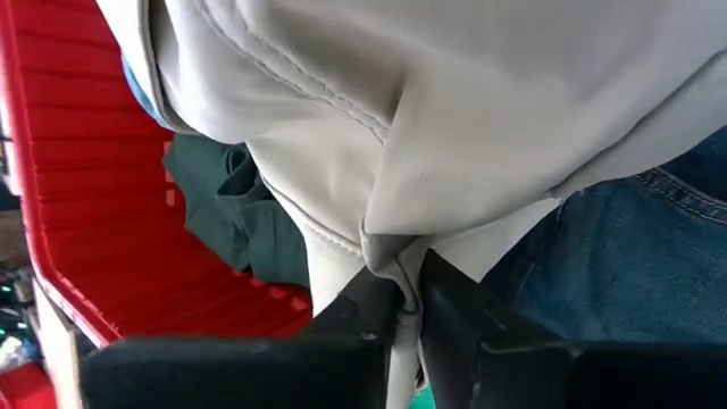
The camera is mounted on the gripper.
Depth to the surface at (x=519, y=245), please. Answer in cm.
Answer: 24.9 cm.
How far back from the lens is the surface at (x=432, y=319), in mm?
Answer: 88 mm.
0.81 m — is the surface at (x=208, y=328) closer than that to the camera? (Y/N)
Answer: Y.
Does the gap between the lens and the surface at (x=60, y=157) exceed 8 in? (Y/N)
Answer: Y.
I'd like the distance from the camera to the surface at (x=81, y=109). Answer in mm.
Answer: 389 mm.
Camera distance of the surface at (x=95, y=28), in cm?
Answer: 38.1 cm.
